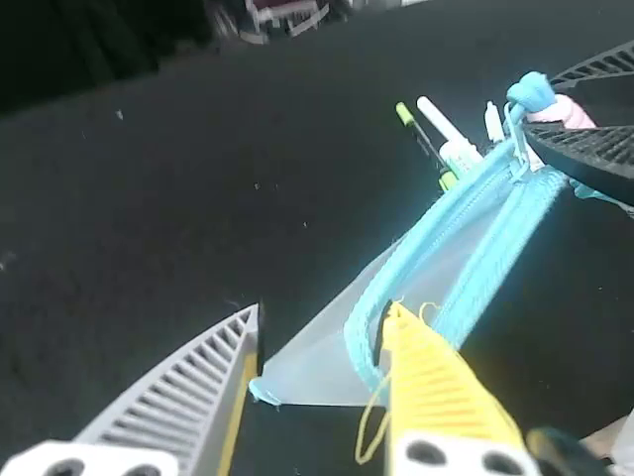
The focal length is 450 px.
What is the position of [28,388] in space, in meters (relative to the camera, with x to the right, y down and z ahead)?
(-0.241, 0.129, 0.374)

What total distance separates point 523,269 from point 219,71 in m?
0.460

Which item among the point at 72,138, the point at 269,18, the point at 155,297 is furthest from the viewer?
the point at 269,18

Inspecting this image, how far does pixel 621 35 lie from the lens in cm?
50.2

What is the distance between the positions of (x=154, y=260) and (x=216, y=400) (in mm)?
372

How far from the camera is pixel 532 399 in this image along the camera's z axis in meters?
0.305

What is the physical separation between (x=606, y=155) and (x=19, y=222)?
545 mm

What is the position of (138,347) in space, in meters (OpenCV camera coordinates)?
(-0.150, 0.096, 0.378)

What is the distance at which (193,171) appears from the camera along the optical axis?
50.6 cm

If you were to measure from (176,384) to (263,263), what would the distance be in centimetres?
31.8

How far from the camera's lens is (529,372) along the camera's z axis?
31.5cm

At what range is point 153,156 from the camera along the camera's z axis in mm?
533

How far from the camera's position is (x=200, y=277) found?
41.1 cm

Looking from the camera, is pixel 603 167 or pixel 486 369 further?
pixel 486 369

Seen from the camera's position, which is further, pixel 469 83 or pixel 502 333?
pixel 469 83

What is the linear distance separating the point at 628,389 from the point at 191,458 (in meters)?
0.324

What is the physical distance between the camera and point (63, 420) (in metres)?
0.351

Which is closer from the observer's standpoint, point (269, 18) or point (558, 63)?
point (558, 63)

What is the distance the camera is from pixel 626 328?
0.319m

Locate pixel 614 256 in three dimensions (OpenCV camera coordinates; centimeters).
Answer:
(23.6, 1.8, 35.5)

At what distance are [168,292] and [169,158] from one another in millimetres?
189

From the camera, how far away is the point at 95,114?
58.3 centimetres

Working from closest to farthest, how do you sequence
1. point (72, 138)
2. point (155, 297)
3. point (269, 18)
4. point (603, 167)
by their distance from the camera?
point (603, 167) < point (155, 297) < point (72, 138) < point (269, 18)
